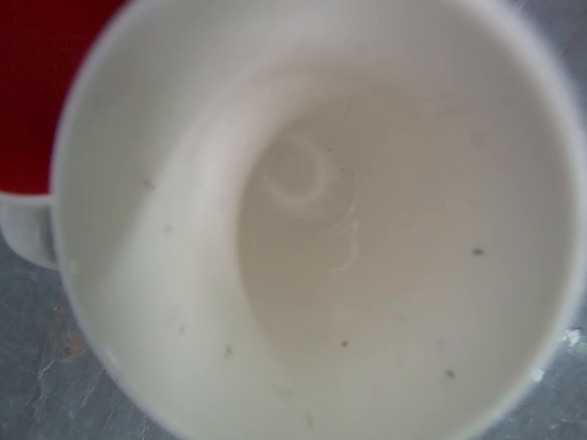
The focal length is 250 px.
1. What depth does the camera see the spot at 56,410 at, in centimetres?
It's roughly 16.4 cm from the lens.
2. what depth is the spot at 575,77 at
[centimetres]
That's 13.3 cm.
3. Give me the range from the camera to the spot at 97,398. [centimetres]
About 16.2 cm from the camera.
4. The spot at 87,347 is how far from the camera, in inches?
About 6.2 in from the camera.
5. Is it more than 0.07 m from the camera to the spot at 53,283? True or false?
true
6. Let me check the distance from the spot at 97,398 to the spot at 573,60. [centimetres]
Estimated: 33.9 cm.
